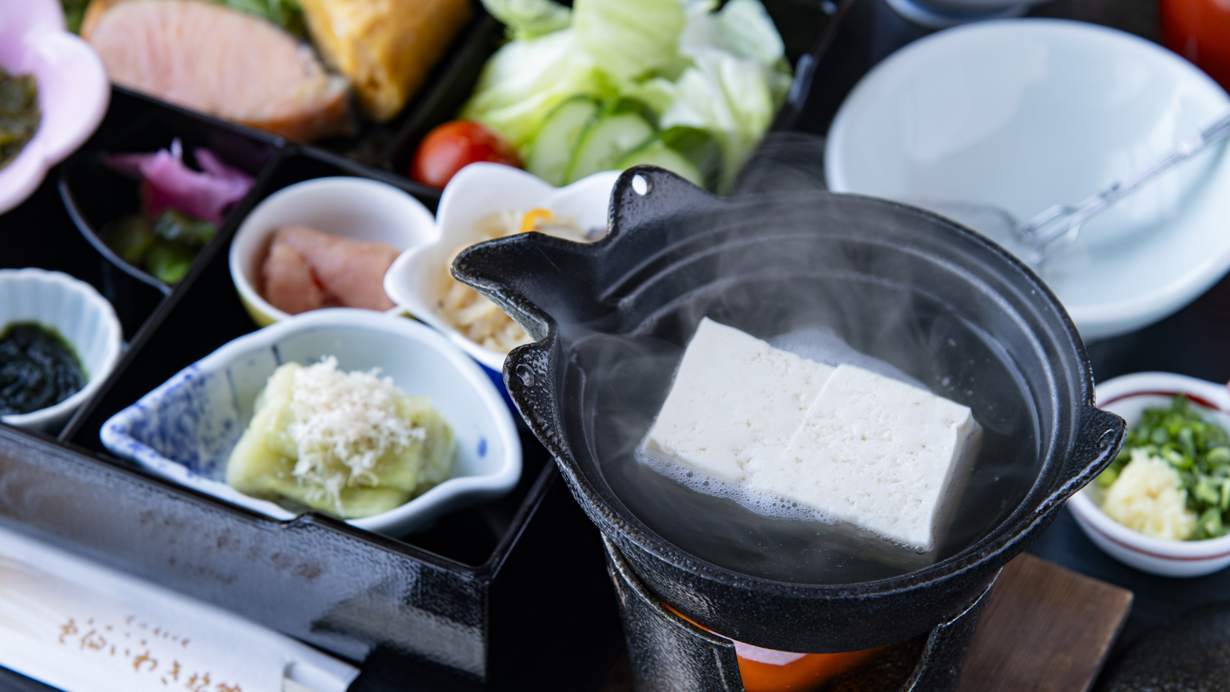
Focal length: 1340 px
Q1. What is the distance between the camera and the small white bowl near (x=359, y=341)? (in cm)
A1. 46.9cm

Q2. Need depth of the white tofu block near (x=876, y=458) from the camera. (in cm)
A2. 35.2cm

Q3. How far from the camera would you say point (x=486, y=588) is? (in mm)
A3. 387mm

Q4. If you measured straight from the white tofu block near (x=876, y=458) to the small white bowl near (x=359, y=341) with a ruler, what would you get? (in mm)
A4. 198mm

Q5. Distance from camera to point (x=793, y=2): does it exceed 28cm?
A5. yes

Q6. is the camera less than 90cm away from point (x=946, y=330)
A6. yes

